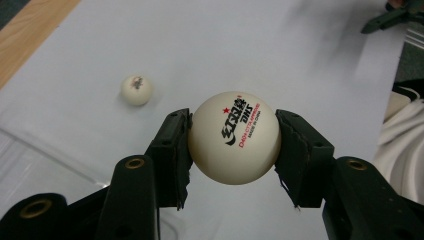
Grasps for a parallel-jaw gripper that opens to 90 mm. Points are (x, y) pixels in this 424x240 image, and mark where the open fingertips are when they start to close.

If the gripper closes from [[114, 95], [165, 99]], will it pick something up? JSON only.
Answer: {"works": true}

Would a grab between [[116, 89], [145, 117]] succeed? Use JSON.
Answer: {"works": true}

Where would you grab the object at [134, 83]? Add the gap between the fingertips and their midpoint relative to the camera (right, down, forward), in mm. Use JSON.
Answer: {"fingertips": [[120, 107], [159, 84]], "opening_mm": 60, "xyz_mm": [-97, -34, 294]}

